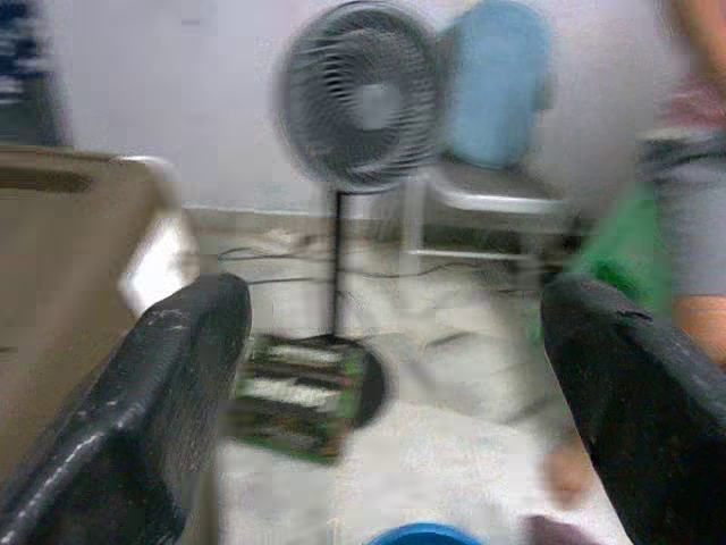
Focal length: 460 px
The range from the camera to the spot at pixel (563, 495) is 0.932 m.
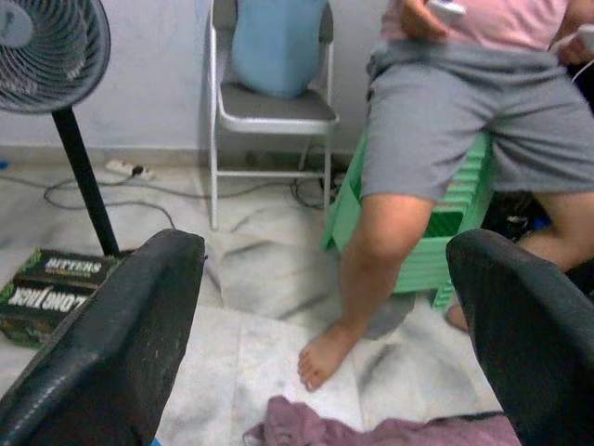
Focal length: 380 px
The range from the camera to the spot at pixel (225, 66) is 1.243 m.
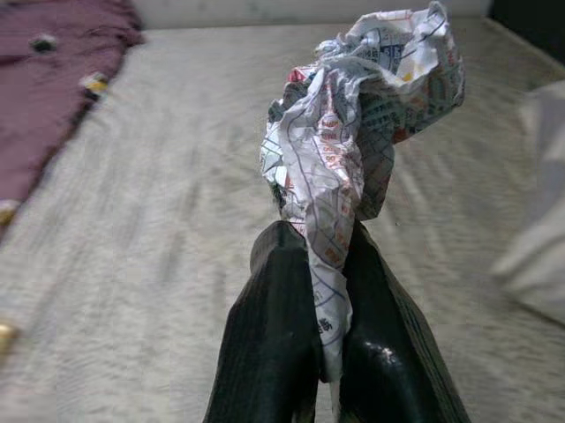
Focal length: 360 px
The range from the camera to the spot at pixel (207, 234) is 0.573 m.
